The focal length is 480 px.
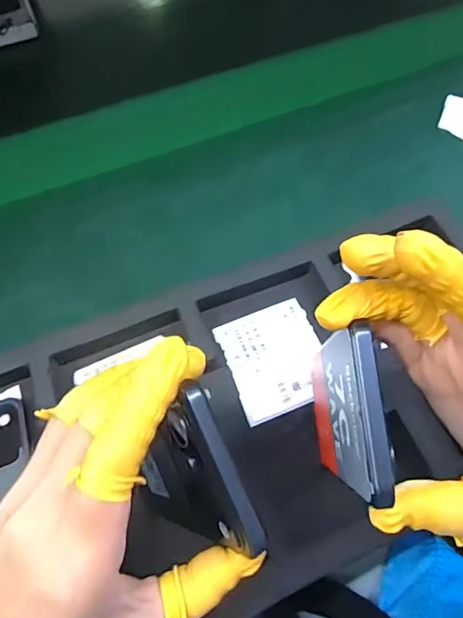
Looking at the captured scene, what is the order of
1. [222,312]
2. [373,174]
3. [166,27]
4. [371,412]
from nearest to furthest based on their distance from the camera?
[371,412]
[222,312]
[373,174]
[166,27]

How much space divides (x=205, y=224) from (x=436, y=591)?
0.40m

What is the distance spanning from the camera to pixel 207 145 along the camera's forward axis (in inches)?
18.27

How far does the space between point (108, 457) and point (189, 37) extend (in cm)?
131.5

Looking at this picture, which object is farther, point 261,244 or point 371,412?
point 261,244

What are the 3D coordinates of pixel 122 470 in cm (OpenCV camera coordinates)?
(-3.8, 5.4, 17.2)

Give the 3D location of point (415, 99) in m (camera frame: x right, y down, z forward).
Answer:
(0.203, -0.233, 0.502)

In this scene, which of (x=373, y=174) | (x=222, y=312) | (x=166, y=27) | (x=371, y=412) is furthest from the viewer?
(x=166, y=27)

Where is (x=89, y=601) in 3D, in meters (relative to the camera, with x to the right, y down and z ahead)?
(-0.048, 0.098, 0.174)

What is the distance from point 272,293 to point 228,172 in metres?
0.14

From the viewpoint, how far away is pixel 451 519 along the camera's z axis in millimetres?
195

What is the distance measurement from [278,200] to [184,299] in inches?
5.77

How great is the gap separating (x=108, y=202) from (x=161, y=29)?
94.1cm

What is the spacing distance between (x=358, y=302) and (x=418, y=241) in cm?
4.4

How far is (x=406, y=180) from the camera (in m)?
0.43

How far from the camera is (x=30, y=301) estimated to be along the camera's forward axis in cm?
42.5

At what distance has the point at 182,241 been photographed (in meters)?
0.46

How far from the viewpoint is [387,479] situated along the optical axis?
0.622ft

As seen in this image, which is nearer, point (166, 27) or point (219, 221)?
point (219, 221)

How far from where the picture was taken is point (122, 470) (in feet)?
0.56

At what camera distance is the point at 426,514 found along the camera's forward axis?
198mm

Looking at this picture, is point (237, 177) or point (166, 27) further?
point (166, 27)

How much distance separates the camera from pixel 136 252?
451 mm
